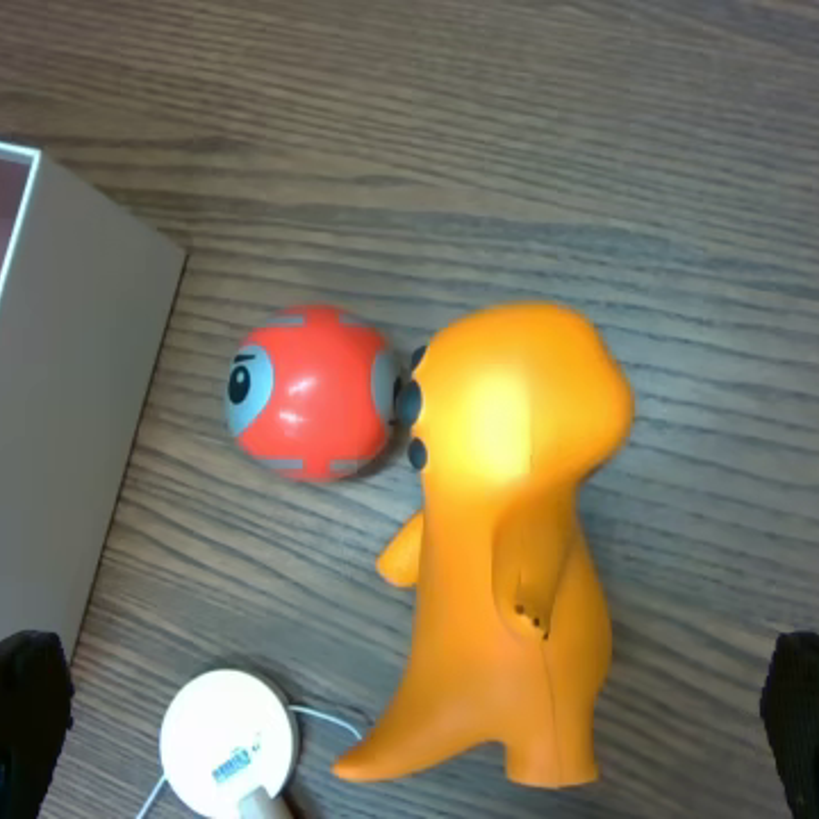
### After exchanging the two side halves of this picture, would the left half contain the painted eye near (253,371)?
no

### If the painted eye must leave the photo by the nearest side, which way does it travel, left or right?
left

